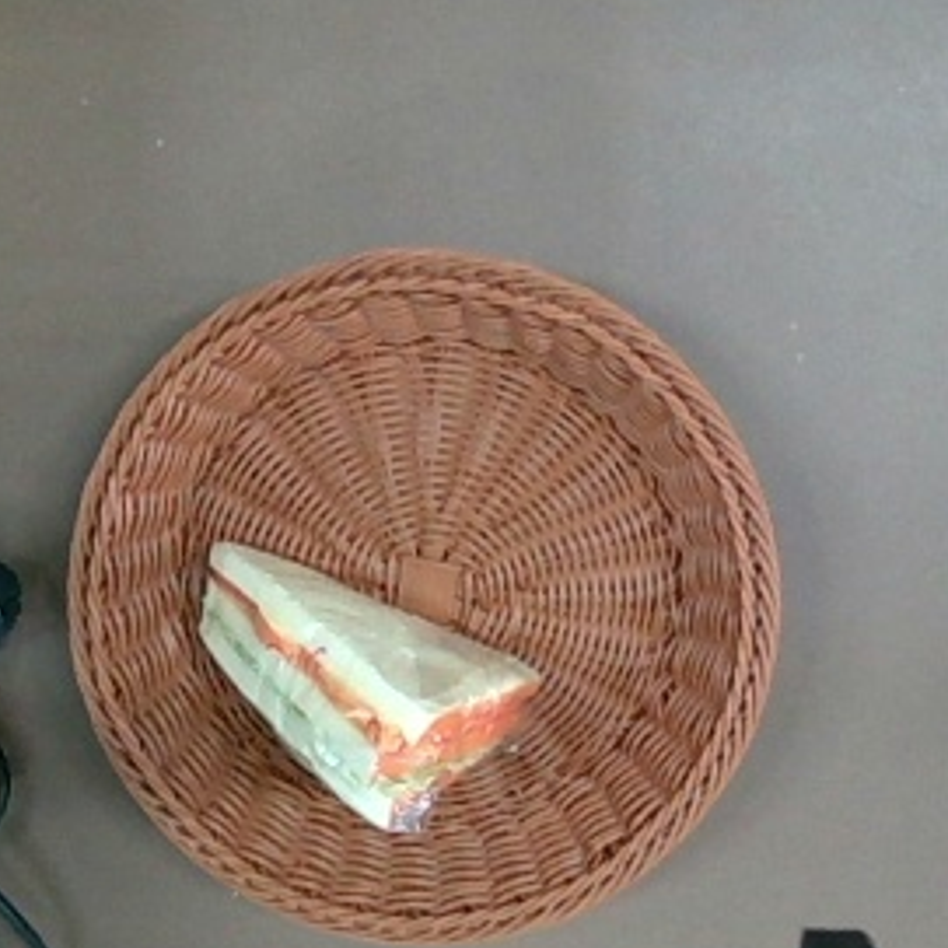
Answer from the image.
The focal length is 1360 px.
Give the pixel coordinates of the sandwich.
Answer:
<362, 687>
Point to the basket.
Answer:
<592, 411>
